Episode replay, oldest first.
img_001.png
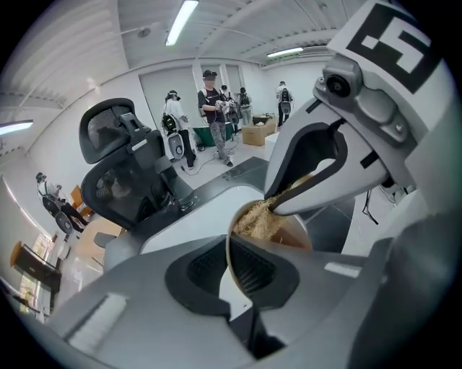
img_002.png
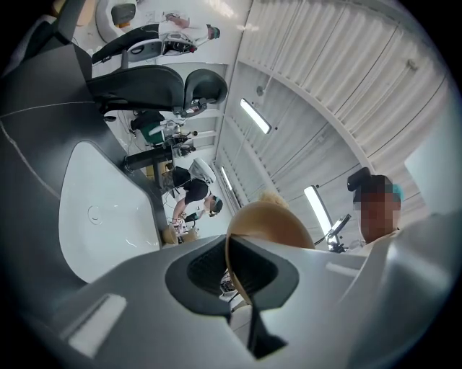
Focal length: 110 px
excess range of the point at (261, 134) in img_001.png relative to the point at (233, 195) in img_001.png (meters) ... 2.00
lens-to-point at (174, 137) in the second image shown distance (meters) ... 3.42
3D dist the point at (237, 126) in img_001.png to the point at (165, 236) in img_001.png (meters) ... 3.84
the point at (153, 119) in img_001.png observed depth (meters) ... 2.44
